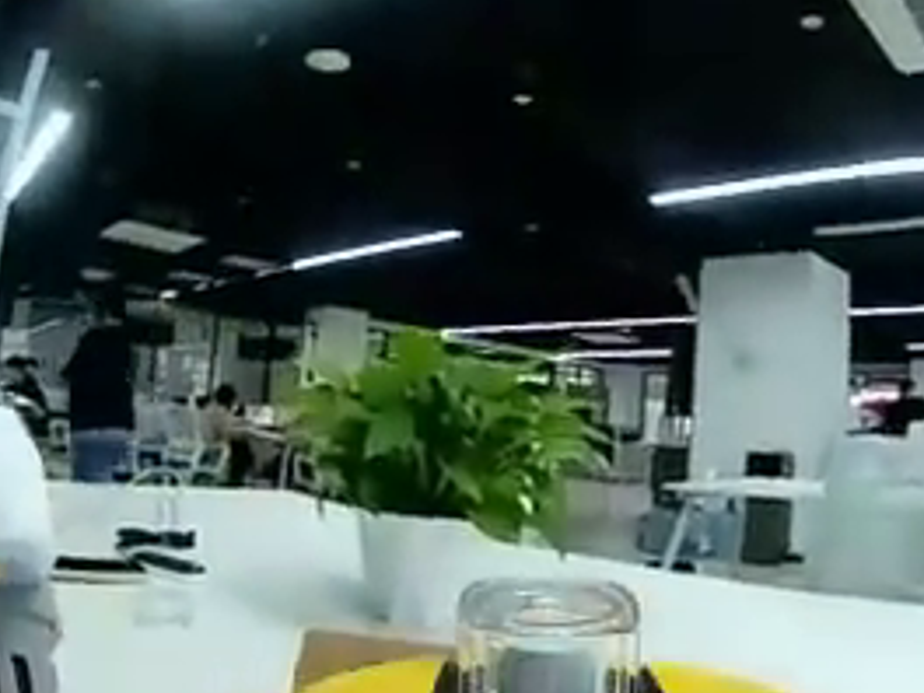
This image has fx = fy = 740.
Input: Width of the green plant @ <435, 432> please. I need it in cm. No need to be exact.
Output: 18
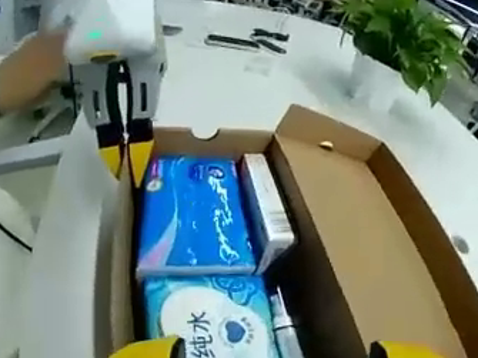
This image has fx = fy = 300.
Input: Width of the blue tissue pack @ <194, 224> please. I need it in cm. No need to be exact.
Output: 9
